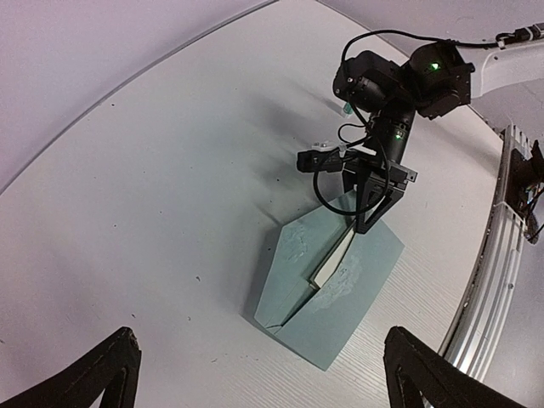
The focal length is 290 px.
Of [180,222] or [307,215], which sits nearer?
[180,222]

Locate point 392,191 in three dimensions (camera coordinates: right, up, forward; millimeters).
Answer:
(162, 9, 342)

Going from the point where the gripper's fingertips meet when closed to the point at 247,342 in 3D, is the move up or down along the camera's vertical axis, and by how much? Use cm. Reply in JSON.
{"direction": "down", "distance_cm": 12.8}

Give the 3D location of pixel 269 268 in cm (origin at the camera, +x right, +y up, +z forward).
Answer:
(0.8, -9.1, 37.6)

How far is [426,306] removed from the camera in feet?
1.245

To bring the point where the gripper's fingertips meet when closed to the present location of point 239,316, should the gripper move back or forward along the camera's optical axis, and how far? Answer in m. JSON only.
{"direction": "forward", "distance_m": 0.252}

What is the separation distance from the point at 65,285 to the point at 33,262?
0.070 meters

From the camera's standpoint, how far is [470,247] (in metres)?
0.433

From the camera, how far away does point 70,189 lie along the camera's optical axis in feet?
1.240

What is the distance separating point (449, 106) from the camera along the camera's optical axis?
0.940 feet

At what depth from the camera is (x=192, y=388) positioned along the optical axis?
0.299m

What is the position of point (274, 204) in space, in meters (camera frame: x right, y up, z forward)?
(0.014, -0.008, 0.414)

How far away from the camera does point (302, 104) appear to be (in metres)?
0.499

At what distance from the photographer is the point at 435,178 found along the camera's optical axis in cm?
48.0

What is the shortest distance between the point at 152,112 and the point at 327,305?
0.409 meters

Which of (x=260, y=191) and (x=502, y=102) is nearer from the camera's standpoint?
(x=260, y=191)

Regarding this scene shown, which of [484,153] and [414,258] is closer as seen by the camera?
[414,258]

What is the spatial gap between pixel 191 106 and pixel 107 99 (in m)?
0.164

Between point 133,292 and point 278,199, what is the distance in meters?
0.241

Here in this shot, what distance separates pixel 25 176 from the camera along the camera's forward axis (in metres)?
0.373

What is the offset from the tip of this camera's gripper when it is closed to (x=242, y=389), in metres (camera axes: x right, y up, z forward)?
(-0.027, -0.185, 0.214)

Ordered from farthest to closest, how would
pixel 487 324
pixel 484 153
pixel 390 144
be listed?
1. pixel 484 153
2. pixel 487 324
3. pixel 390 144

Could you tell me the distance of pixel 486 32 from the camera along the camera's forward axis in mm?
468

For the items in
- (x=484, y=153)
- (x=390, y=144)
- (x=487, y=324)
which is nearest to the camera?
(x=390, y=144)

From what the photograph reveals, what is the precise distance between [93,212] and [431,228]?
1.765 feet

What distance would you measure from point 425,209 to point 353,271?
0.185m

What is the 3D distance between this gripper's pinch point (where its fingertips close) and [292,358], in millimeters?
285
